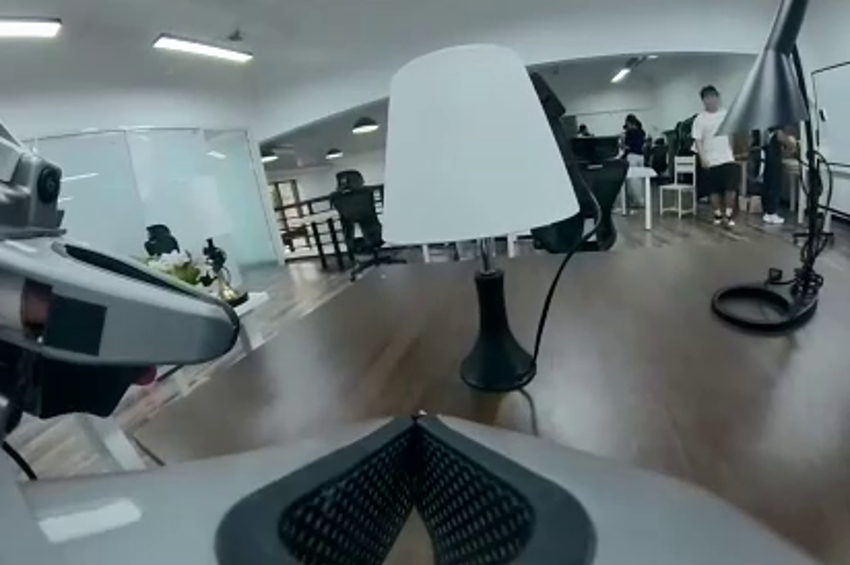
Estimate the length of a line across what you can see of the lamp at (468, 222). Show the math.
True size ~ 15.1 cm
Endpoints: (413, 244), (570, 182)
Size in the image = sqrt((570 - 413)**2 + (244 - 182)**2) = 169 px
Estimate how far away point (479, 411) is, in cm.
32.2
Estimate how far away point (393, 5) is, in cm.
307.6
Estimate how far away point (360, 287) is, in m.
0.804
